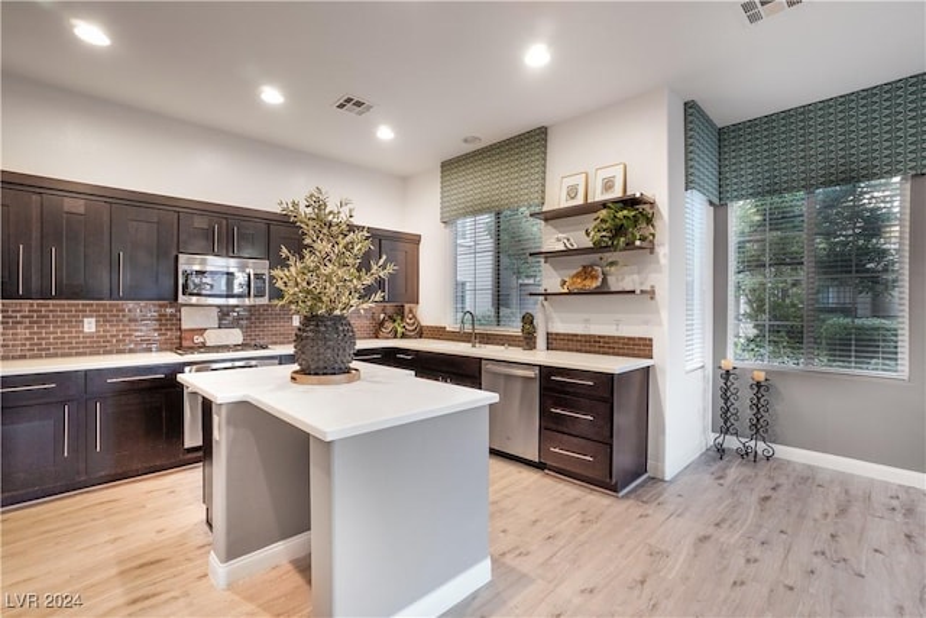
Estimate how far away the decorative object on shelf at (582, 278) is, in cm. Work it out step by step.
Edge pixels: (561, 281), (603, 278)
Physical span: about 36.3 cm
Apparent span = sqrt((603 - 561)^2 + (281 - 278)^2) = 42 px
Focal length: about 430 px
Depth = focal length * physical span / apparent span = 430 * 36.3 / 42 = 371.6 cm
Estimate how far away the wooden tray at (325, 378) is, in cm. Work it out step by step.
Edge pixels: (290, 378), (360, 375)
Physical span: about 35.3 cm
Apparent span = sqrt((360 - 290)^2 + (378 - 375)^2) = 70 px
Depth = focal length * physical span / apparent span = 430 * 35.3 / 70 = 216.8 cm
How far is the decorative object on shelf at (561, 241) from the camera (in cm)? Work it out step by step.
Edge pixels: (545, 245), (577, 246)
Physical span: about 28.8 cm
Apparent span = sqrt((577 - 545)^2 + (246 - 245)^2) = 32 px
Depth = focal length * physical span / apparent span = 430 * 28.8 / 32 = 387.0 cm
